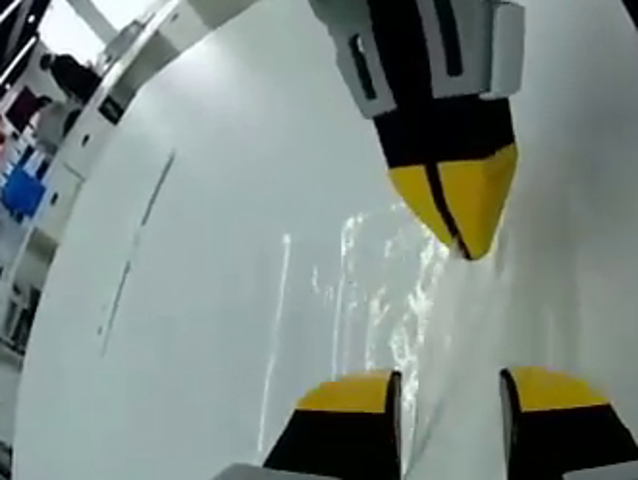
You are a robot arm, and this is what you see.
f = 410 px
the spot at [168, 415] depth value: 12.5 inches
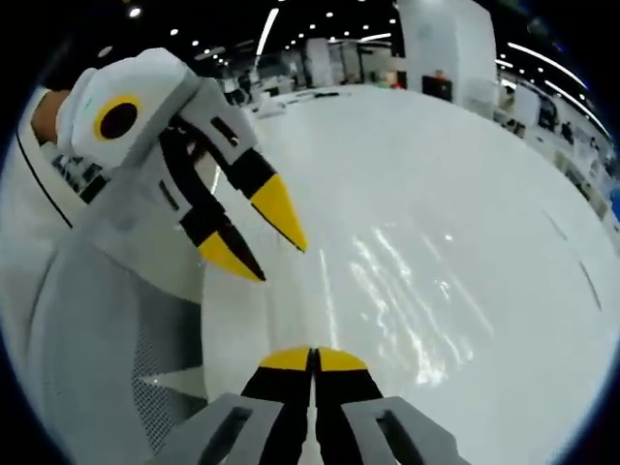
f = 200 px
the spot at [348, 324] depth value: 6.4 inches
